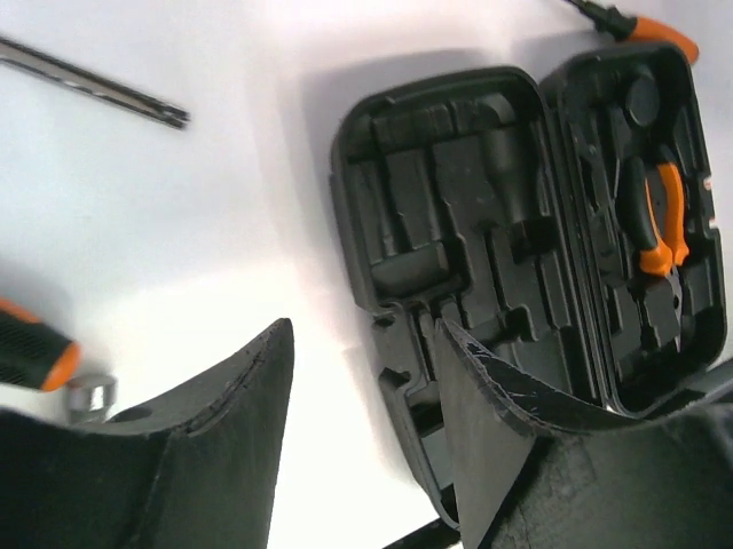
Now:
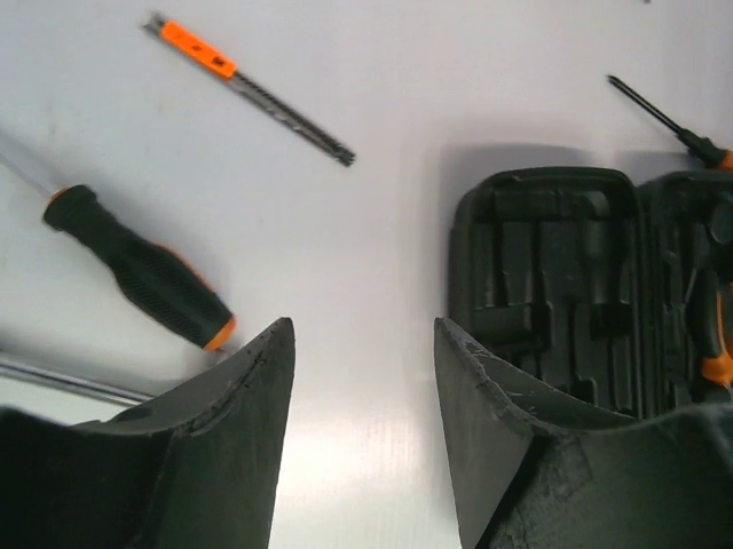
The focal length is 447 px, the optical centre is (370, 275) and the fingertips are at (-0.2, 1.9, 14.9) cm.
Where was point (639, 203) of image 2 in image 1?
[543, 99]
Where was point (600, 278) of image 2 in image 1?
[516, 193]
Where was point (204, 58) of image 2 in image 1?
out of view
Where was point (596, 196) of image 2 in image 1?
[496, 100]
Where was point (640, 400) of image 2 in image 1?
[579, 313]
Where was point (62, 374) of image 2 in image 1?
out of view
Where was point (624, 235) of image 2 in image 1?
[533, 139]
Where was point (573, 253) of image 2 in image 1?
[480, 172]
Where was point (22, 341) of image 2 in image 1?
out of view
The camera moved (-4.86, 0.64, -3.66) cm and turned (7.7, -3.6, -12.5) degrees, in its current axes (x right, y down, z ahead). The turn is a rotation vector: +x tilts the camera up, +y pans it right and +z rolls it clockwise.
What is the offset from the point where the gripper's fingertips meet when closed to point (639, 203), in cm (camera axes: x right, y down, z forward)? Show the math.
Match in image 1: (543, 99)
Lens distortion: small
With the camera's turn undone = (543, 99) rotated by (-7.7, 3.6, 12.5) degrees = (596, 204)
Disparity in x = 596 − 639 = -43 px
Pixels from centre = 596 − 370 = 226 px
Depth = (focal length × move right − pixels from centre × move ahead) ÷ disparity = (447 × (-4.86) − 226 × (-3.66)) ÷ (-43) = (-2172.42 − (-827.16)) ÷ (-43) = -1345.26 ÷ (-43) = 31.3 cm
Right of the camera ≈ 19.1 cm
Down from the camera ≈ -5.1 cm
Offset = (right, down, depth) − fingertips = (19.1, -5.1, 31.3) − (-0.2, 1.9, 14.9) = (19.3, -7.0, 16.4) cm
Between the fingers? no
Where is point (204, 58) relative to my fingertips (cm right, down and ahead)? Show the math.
Match in image 1: out of view, so can't triangulate
Depth ≈ 22.5 cm
Right of the camera = (x − centre x) × depth ÷ focal length = (204 − 370) × 22.5 ÷ 447 = -8.4 cm
Down from the camera = (y − centre y) × depth ÷ focal length = (58 − 275) × 22.5 ÷ 447 = -10.9 cm
Offset = (right, down, depth) − fingertips = (-8.4, -10.9, 22.5) − (-0.2, 1.9, 14.9) = (-8.2, -12.8, 7.6) cm
Between the fingers? no
